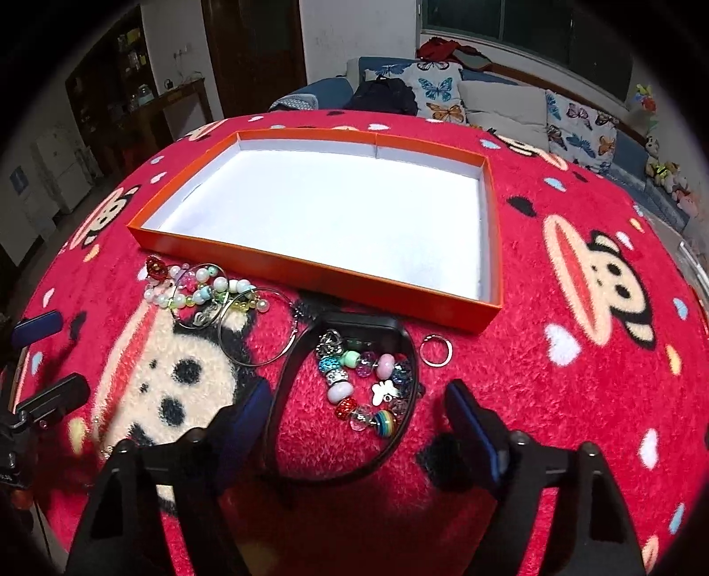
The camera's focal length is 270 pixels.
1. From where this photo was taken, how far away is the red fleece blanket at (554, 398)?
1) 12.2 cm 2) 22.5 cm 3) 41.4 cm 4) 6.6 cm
1
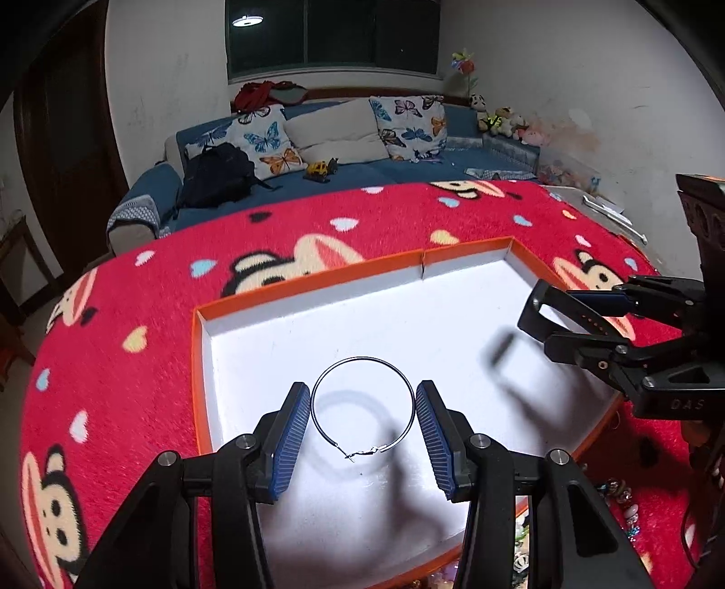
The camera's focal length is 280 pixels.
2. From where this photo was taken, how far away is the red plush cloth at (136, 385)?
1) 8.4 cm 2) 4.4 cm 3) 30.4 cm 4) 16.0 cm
4
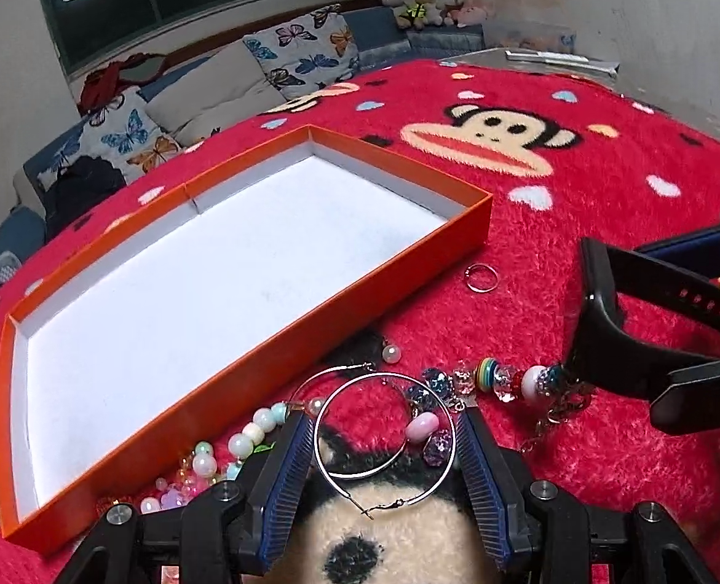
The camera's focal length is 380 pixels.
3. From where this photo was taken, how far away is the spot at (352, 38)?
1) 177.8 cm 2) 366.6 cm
1
